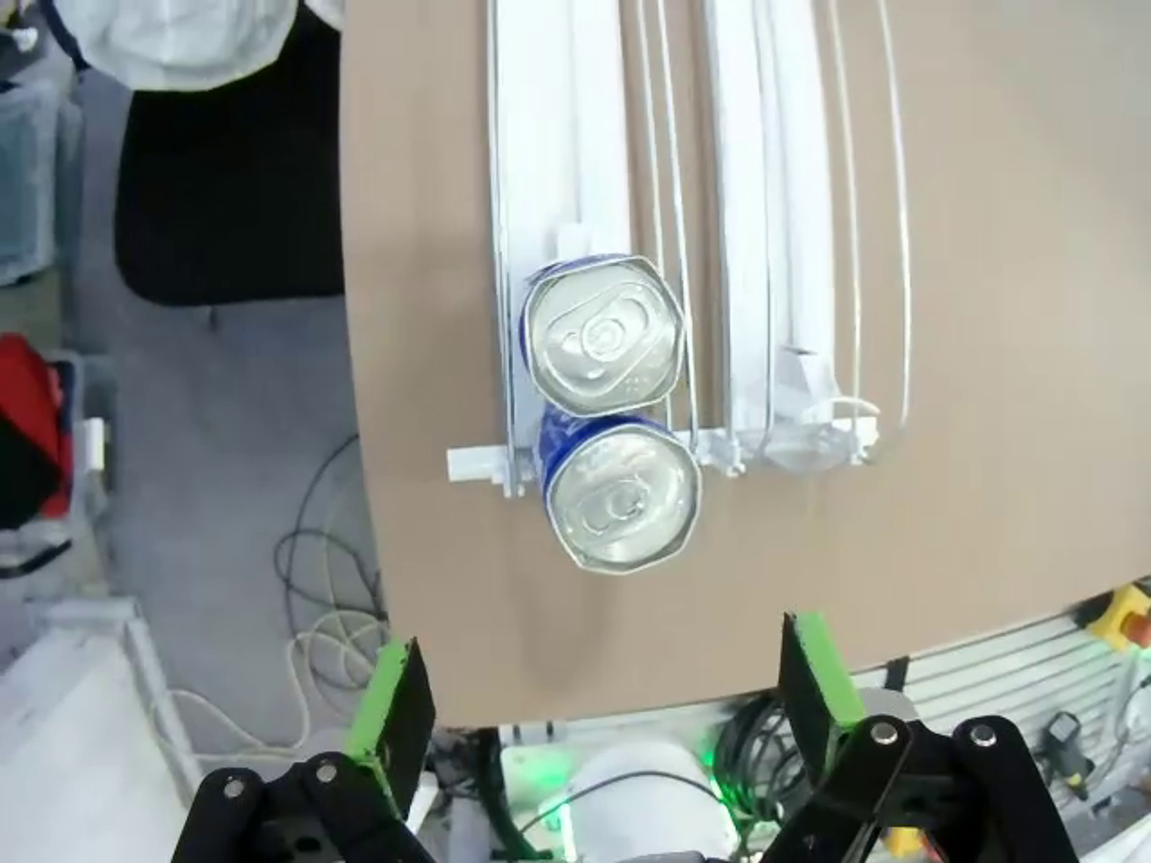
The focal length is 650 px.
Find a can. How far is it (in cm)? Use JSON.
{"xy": [601, 319], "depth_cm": 19.3}
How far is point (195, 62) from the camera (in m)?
0.529
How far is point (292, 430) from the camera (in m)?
1.205
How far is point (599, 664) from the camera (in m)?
0.382
